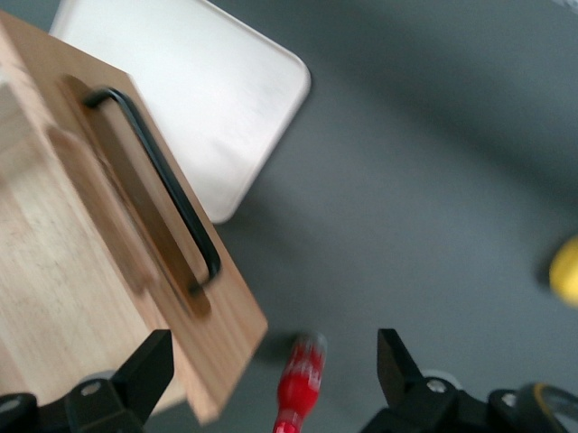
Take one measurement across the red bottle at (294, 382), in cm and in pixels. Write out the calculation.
Physical size ≈ 4.8 cm
Edge pixels: (281, 380), (319, 387)
Apparent size = √((319 - 281)² + (387 - 380)²) = 39 px
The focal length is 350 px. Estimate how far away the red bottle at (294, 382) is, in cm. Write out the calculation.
Distance from the camera = focal length · physical size / apparent size = 350 · 4.8 / 39 = 43.1 cm
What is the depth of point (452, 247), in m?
0.481
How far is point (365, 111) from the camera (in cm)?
47.5
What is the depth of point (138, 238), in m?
0.231
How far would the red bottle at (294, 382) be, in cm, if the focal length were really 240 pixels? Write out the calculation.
Distance from the camera = focal length · physical size / apparent size = 240 · 4.8 / 39 = 29.5 cm
